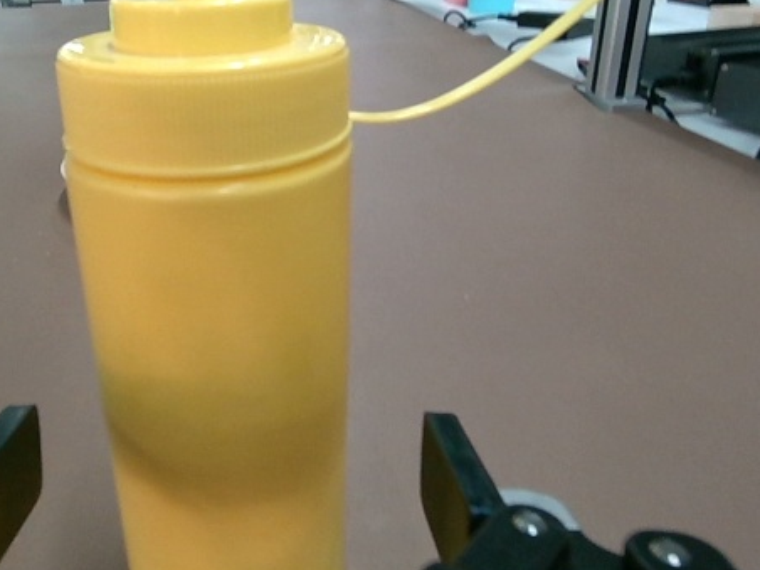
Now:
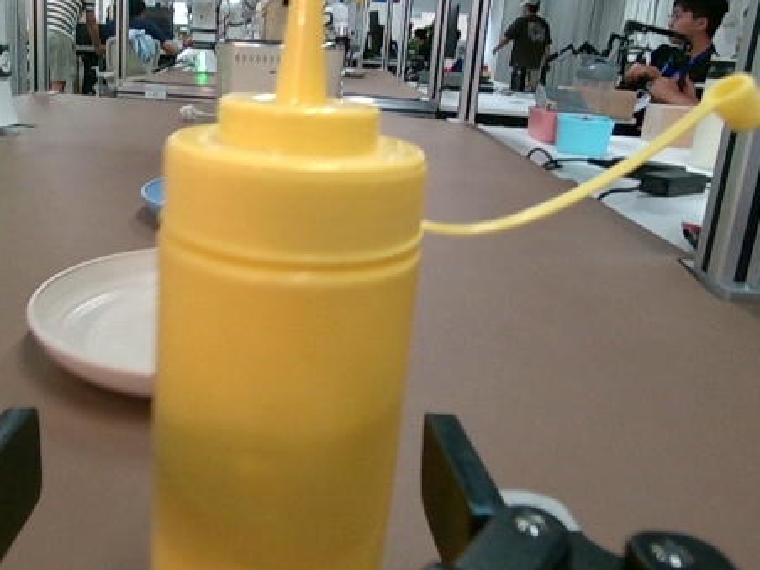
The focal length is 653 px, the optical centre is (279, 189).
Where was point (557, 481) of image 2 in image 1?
[487, 237]
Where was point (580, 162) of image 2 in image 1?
[491, 19]
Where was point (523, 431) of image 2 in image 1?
[460, 212]
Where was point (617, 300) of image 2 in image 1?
[525, 122]
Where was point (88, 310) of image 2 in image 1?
hidden
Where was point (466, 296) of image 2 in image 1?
[406, 133]
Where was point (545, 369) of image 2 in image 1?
[473, 173]
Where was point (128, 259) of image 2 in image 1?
hidden
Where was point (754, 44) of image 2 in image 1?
out of view
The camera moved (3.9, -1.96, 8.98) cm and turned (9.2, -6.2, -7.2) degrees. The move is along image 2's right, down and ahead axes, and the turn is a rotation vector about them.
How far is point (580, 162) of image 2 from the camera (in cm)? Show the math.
Match in image 1: (491, 19)
Lens distortion: small
With the camera's turn undone = (491, 19) rotated by (-9.2, 6.2, 7.2) degrees = (579, 155)
Shift in y = 155 − 162 = -7 px, too small to triangulate
Estimated depth ≈ 118.5 cm
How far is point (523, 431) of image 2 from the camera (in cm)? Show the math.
Match in image 1: (460, 212)
Lens distortion: small
With the camera's turn undone = (460, 212) rotated by (-9.2, 6.2, 7.2) degrees = (532, 350)
Shift in y = 350 − 431 = -81 px
Pixels from centre = 350 − 189 = 161 px
Depth = (focal length × move down − pixels from centre × move ahead) ÷ shift = (653 × (-1.96) − 161 × 8.98) ÷ (-81) = (-1279.88 − 1445.78) ÷ (-81) = -2725.66 ÷ (-81) = 33.7 cm
